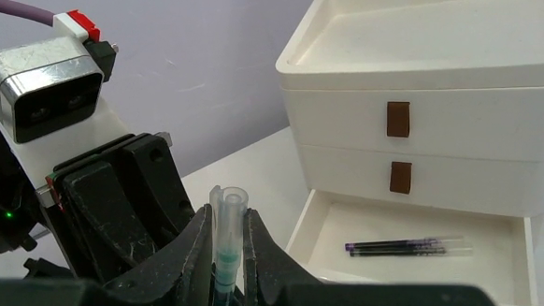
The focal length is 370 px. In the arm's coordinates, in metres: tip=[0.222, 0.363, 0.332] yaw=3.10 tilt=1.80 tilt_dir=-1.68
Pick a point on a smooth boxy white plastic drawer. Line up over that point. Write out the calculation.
Smooth boxy white plastic drawer: pixel (505, 188)
Going straight down, the gripper lands at: (229, 218)
Offset right in the picture ≈ 0.220 m
Offset up in the picture ≈ 0.172 m
Picture right, in the arm's axes = (cos(yaw), sin(yaw)) = (cos(3.10), sin(3.10)) = (-0.999, 0.042)
Picture up, in the arm's axes = (-sin(yaw), cos(yaw)) = (-0.042, -0.999)
Move = offset right · picture right + offset up · picture up = 0.220 · (-0.999, 0.042) + 0.172 · (-0.042, -0.999) = (-0.227, -0.163) m
Target = tip + move = (0.222, 0.363) + (-0.227, -0.163) = (-0.005, 0.200) m
Distance to move = √((-0.227)² + (-0.163)²) = 0.279 m
Lined up already (within 0.02 m)? 0.279 ≥ 0.02, so no
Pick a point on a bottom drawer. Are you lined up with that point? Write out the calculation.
Bottom drawer: pixel (333, 221)
Going straight down, the gripper lands at: (229, 218)
Offset right in the picture ≈ 0.053 m
Offset up in the picture ≈ 0.278 m
Picture right, in the arm's axes = (cos(yaw), sin(yaw)) = (cos(3.10), sin(3.10)) = (-0.999, 0.042)
Picture up, in the arm's axes = (-sin(yaw), cos(yaw)) = (-0.042, -0.999)
Move = offset right · picture right + offset up · picture up = 0.053 · (-0.999, 0.042) + 0.278 · (-0.042, -0.999) = (-0.065, -0.275) m
Target = tip + move = (0.222, 0.363) + (-0.065, -0.275) = (0.157, 0.088) m
Distance to move = √((-0.065)² + (-0.275)²) = 0.283 m
Lined up (within 0.02 m)? 0.283 ≥ 0.02, so no
